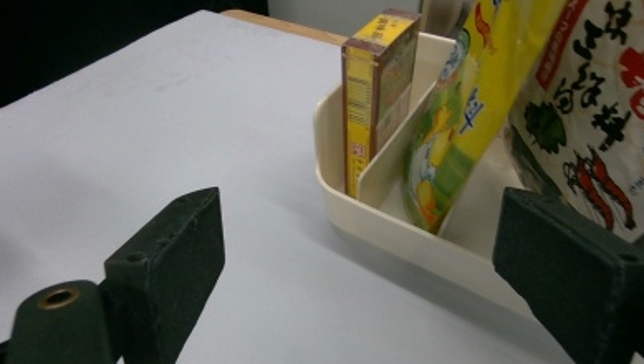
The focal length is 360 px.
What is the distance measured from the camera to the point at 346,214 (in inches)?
9.12

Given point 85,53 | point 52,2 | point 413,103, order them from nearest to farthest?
1. point 413,103
2. point 52,2
3. point 85,53

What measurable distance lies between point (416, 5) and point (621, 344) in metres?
1.47

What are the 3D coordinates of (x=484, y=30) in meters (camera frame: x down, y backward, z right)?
(-0.082, -0.193, 0.088)

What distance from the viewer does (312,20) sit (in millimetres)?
1578

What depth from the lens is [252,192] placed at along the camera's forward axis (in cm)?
29.2

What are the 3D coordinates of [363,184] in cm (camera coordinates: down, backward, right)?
(0.2, -22.1, 2.6)

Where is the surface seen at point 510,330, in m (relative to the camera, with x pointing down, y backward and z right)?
(0.088, -0.211, 0.113)

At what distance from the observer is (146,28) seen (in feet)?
4.71

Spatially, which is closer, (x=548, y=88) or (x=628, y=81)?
(x=628, y=81)

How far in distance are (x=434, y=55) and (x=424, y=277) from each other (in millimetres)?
165

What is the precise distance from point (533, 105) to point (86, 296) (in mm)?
219

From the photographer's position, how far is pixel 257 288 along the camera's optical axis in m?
0.23

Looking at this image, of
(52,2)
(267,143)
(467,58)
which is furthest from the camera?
(52,2)

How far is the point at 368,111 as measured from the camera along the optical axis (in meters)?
0.21

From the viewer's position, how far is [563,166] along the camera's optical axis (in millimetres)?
183

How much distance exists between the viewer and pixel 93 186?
303mm

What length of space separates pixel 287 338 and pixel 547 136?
0.19 meters

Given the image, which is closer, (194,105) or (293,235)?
(293,235)

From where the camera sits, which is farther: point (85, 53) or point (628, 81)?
point (85, 53)

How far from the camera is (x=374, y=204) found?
257mm

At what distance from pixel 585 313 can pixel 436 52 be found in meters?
0.24

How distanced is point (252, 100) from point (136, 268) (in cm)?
33.8
